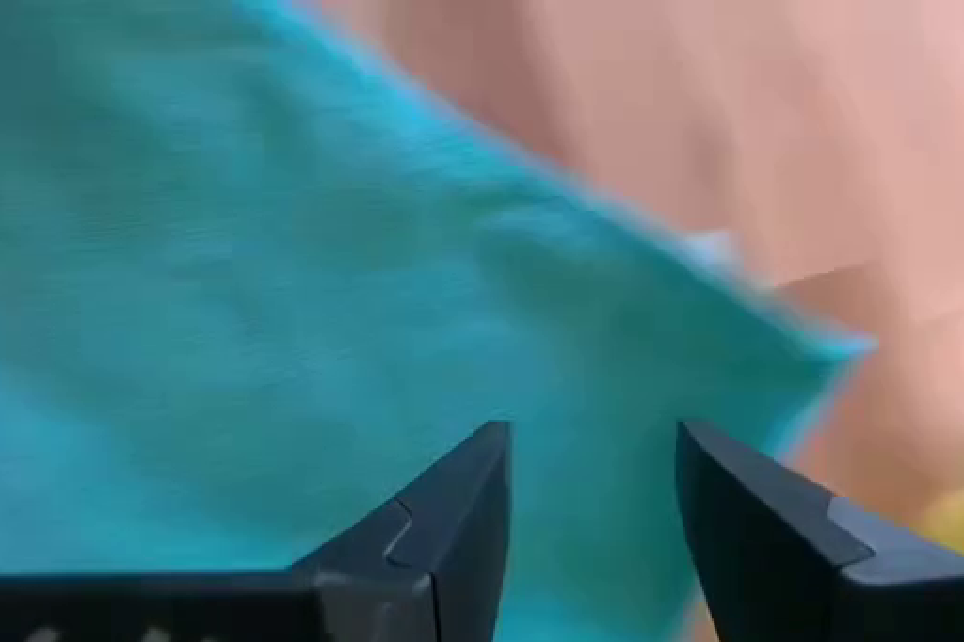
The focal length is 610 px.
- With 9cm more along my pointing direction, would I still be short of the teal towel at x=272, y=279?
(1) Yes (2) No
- (2) No
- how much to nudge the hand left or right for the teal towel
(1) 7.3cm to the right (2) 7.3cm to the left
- (2) 7.3cm to the left
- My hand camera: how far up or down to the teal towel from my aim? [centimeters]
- 1.9cm up.
